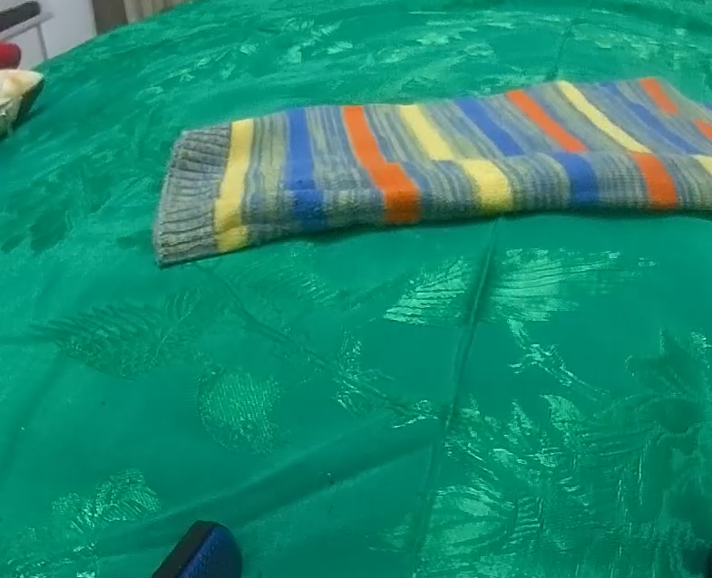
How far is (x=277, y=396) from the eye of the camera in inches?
4.74

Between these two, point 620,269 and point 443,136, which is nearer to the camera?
point 620,269

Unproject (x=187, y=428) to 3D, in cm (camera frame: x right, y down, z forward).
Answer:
(-3.8, 2.9, 11.6)

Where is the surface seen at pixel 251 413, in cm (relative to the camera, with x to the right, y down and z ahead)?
(-2.3, 2.6, 11.7)

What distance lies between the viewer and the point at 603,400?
10.7 cm

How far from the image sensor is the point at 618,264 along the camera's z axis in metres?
0.14

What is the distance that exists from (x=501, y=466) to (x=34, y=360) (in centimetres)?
12.9

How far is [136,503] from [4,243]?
163 millimetres

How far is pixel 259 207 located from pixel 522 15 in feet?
1.21

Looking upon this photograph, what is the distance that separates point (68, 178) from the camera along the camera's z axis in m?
0.25

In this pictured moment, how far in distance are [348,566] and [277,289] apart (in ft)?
0.27

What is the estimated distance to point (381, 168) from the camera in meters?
0.18

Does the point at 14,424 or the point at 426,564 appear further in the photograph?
the point at 14,424

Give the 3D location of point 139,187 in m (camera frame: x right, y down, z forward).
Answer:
(-0.091, -0.044, 0.221)

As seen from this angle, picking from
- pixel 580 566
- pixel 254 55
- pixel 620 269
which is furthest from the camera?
pixel 254 55

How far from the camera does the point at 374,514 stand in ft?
0.31

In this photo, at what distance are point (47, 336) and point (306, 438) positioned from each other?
9.4 cm

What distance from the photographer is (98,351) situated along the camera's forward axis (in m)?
0.14

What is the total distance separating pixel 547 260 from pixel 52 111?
0.41m

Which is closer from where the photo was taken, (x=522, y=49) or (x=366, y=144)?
(x=366, y=144)

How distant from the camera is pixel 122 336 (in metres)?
0.14

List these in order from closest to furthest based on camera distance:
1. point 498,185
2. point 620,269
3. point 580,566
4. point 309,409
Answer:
1. point 580,566
2. point 309,409
3. point 620,269
4. point 498,185

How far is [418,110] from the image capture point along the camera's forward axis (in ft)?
0.81
